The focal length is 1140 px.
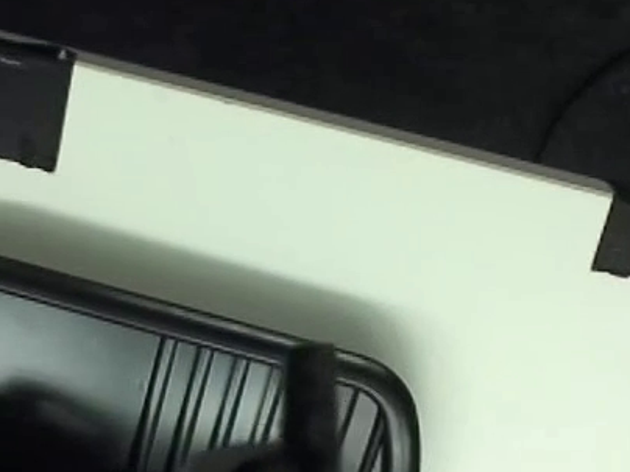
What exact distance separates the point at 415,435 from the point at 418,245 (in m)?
0.086

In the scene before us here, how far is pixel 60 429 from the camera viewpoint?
555mm

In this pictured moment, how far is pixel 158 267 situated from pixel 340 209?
0.291 ft

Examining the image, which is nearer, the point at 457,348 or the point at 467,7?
the point at 457,348

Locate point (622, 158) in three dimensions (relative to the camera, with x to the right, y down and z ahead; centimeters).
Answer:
(35.2, -8.9, 131.6)

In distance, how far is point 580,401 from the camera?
53.3 centimetres

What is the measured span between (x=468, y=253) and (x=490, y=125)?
32.43 inches

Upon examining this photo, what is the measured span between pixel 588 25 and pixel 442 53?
0.535 ft

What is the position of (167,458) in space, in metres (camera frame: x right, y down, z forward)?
(-0.072, 0.109, 0.554)

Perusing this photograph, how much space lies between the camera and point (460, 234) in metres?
0.511

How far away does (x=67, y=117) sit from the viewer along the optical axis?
19.94 inches

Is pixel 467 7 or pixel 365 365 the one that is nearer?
pixel 365 365

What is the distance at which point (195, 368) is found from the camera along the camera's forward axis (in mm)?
538

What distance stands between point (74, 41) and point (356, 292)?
2.910ft

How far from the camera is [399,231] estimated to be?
513 mm

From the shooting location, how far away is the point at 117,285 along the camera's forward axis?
0.531 meters

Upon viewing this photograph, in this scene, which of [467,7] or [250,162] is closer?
[250,162]

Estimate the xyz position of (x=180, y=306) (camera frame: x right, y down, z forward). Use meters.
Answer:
(-0.060, 0.031, 0.508)

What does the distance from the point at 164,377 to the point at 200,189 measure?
9.5 cm

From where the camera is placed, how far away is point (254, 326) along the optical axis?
50.9 cm

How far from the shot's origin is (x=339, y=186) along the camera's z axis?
508 mm
